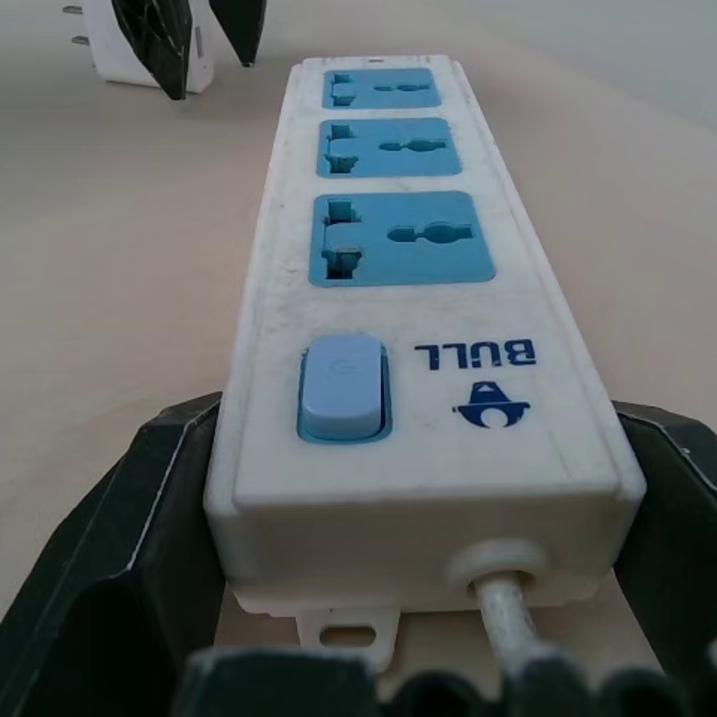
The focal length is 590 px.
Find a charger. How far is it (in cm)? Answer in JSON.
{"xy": [423, 454], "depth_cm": 7.3}
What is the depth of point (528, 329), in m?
0.088
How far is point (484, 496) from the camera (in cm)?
6.9
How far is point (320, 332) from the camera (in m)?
0.089
